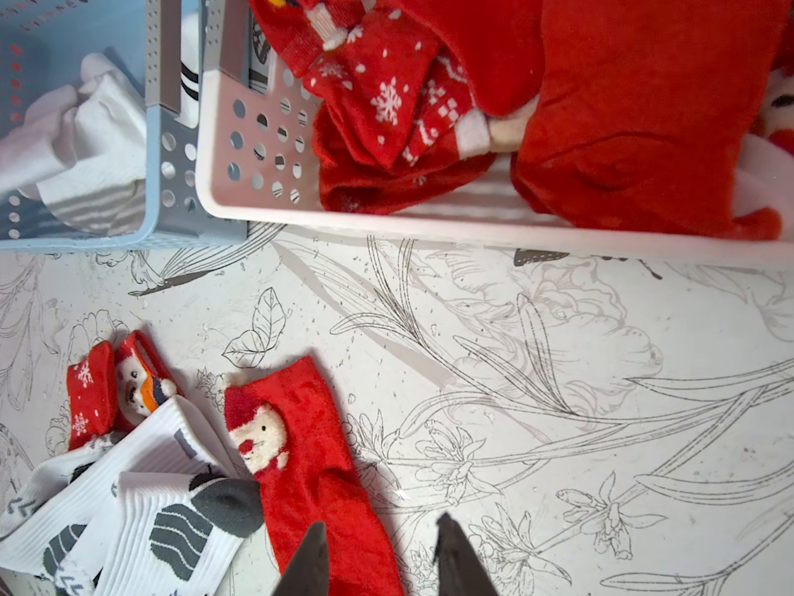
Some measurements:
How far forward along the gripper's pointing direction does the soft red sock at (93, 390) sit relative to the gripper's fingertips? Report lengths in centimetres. 20.4 cm
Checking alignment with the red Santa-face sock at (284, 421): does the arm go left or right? left
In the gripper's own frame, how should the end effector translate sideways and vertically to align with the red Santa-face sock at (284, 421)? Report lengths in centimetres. left 6.9 cm, then down 9.3 cm
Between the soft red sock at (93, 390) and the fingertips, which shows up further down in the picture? the fingertips
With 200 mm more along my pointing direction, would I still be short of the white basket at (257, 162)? no
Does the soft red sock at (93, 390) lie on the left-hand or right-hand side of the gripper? left
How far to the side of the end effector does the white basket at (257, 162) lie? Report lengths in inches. left 2.7 in
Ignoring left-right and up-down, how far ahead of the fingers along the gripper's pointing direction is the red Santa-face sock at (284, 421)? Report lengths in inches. 6.0 in
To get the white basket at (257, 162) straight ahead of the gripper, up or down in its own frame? up
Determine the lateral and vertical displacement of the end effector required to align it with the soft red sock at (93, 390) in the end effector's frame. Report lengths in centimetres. left 24.1 cm, then down 10.6 cm
